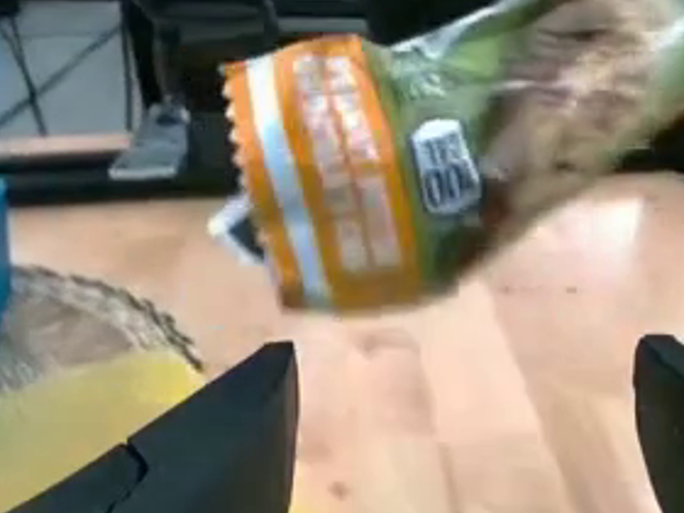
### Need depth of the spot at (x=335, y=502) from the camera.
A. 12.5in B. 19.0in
A. 12.5in

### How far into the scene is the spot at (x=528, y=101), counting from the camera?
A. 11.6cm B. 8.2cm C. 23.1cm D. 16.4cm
A. 11.6cm

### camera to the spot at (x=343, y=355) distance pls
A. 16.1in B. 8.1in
A. 16.1in

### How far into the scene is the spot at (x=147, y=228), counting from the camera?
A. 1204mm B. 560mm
B. 560mm

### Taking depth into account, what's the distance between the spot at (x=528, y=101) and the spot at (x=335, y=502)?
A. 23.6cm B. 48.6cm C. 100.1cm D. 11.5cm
A. 23.6cm

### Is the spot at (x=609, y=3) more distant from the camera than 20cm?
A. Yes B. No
B. No

